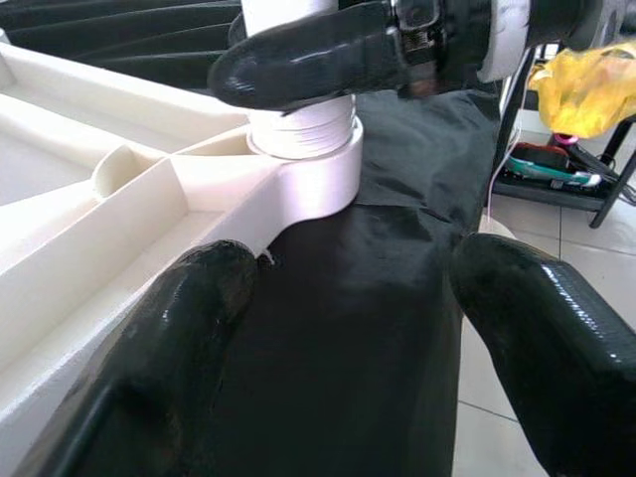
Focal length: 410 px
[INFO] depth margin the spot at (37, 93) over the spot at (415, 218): 0.082 m
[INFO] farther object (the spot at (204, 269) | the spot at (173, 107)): the spot at (173, 107)
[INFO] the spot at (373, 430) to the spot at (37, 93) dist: 0.326 m
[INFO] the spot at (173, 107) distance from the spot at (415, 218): 0.156 m
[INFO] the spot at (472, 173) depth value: 0.244 m
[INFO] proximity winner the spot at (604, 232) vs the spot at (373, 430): the spot at (373, 430)
